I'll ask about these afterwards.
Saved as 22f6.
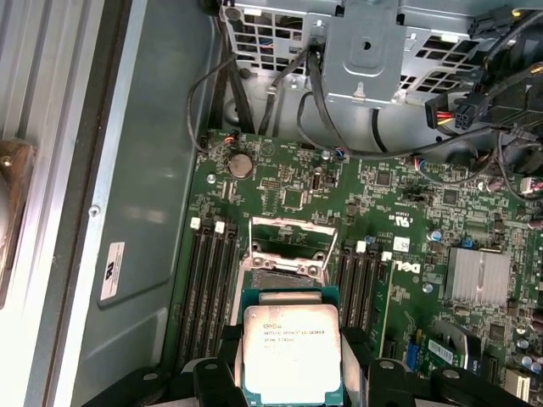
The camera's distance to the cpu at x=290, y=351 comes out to 14 cm.
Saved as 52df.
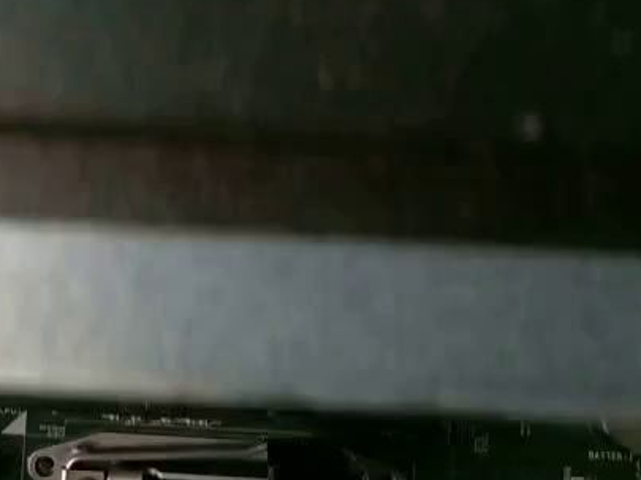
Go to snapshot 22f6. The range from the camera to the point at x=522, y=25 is 20 cm.
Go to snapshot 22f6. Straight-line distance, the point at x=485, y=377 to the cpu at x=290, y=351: 22 cm.
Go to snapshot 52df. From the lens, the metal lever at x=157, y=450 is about 17 cm away.
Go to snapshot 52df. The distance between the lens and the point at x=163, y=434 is 17 cm.
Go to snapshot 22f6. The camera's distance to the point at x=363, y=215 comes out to 29 cm.
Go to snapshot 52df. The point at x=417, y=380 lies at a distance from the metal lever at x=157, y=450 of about 7 cm.
